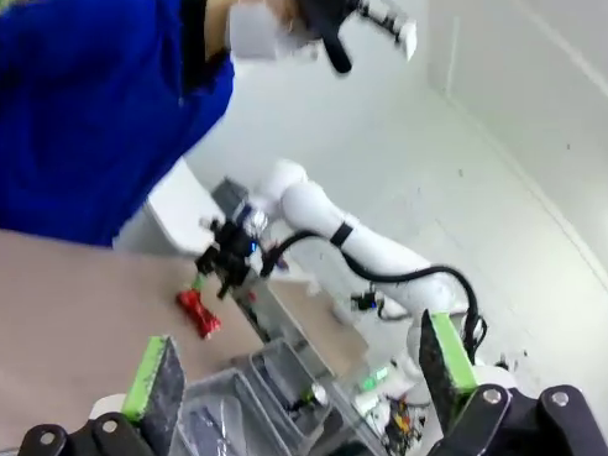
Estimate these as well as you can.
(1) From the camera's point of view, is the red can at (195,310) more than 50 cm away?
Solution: Yep
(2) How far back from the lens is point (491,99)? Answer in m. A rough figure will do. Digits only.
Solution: 2.89
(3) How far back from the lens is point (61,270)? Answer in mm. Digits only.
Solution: 688
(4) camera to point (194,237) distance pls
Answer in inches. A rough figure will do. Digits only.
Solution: 56
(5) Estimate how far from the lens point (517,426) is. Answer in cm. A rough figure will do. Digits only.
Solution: 9
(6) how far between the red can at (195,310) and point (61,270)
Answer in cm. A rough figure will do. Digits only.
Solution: 35
